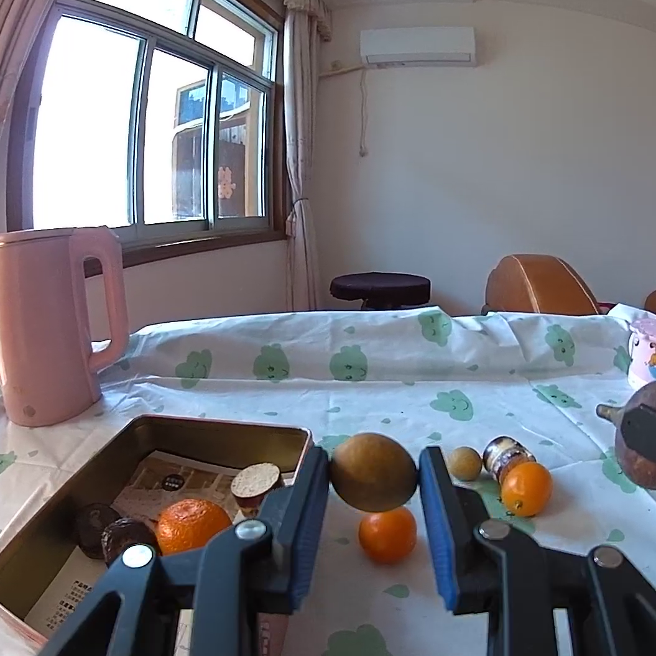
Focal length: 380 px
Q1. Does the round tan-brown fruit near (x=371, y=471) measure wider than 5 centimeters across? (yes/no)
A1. No.

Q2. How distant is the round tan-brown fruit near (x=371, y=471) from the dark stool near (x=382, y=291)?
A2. Approx. 203.6 centimeters.

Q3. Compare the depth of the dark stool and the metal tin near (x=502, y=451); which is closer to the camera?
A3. The metal tin.

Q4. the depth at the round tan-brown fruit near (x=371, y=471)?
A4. Approx. 11.1 centimeters.

